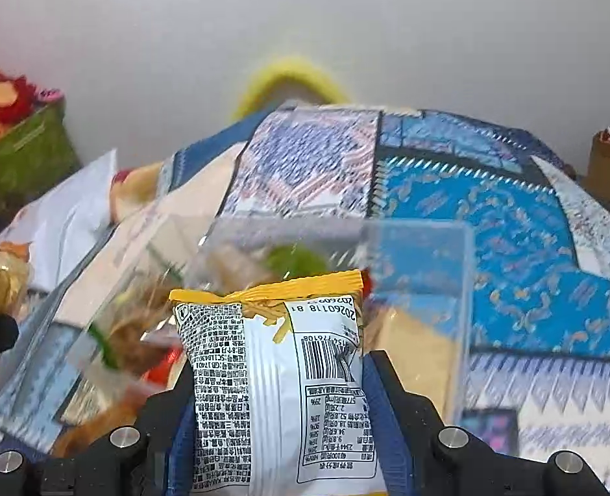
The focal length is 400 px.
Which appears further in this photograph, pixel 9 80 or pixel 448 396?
pixel 9 80

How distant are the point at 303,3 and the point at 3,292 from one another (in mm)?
1216

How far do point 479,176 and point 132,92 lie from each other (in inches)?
53.49

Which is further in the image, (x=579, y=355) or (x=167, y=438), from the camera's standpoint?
(x=579, y=355)

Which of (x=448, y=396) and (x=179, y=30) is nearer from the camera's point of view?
(x=448, y=396)

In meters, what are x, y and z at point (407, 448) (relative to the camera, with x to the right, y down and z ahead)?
(0.022, 0.041, 0.074)

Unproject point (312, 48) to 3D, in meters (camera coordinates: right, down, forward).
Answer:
(0.030, -0.635, 1.168)

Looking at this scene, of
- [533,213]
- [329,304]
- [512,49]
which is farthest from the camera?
[512,49]

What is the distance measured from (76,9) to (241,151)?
1.268 metres

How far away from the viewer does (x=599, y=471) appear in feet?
0.561

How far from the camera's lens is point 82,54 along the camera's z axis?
1260 millimetres

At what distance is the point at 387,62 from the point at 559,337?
3.638ft

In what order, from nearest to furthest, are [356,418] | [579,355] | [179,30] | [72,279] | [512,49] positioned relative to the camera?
[356,418] → [579,355] → [72,279] → [512,49] → [179,30]

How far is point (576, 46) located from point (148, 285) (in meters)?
1.374

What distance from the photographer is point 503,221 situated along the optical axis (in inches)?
15.23

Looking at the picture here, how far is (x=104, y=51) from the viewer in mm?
1249

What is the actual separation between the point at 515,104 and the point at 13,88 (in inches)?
73.72

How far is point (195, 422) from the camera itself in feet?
0.290

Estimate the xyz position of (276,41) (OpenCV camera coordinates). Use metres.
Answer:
(-0.086, -0.664, 1.171)

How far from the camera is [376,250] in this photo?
31.4 centimetres

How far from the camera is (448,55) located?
3.593 feet

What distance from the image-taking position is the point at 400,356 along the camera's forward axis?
211 millimetres

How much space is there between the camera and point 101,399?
296 millimetres
